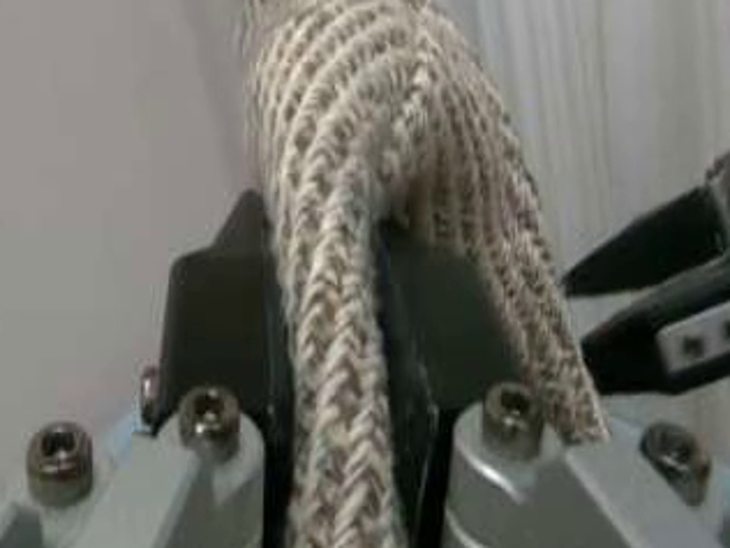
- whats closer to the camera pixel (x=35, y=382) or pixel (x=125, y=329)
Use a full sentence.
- Between pixel (x=35, y=382) and pixel (x=125, y=329), the one more in the foreground is pixel (x=35, y=382).
